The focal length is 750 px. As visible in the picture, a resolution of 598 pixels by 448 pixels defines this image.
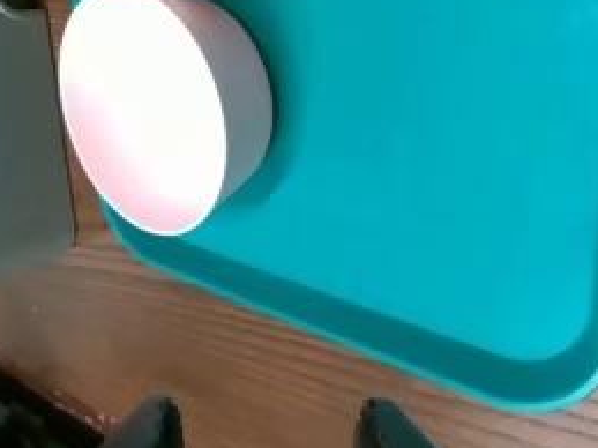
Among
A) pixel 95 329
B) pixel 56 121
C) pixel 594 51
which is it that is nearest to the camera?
pixel 594 51

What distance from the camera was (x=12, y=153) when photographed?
18.18 inches

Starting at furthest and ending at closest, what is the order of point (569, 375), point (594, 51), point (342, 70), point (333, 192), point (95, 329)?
point (95, 329) → point (333, 192) → point (342, 70) → point (569, 375) → point (594, 51)

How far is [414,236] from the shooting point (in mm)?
328

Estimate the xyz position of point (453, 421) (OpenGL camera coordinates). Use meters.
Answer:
(0.070, -0.089, -0.353)

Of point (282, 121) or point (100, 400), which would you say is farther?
point (100, 400)

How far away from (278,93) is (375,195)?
0.067 m

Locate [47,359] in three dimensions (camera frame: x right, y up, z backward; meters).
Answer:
(-0.206, -0.109, -0.611)

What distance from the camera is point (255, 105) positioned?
333 millimetres

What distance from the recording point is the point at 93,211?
492 millimetres

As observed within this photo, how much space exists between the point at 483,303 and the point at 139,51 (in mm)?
201

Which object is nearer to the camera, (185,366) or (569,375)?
(569,375)

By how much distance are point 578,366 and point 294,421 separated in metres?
0.186

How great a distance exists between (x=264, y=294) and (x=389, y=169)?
0.105 metres

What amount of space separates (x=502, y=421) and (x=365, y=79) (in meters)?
0.159

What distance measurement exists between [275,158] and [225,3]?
7.8 cm

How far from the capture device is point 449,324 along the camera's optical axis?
333mm

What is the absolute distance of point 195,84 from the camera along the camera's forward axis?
0.363 m

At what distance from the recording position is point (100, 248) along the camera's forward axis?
1.643ft

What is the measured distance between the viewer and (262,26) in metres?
0.342

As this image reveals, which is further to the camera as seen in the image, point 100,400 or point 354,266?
point 100,400

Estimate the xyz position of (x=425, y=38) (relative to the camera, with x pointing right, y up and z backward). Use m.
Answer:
(0.049, 0.073, -0.291)

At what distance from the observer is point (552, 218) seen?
284 millimetres
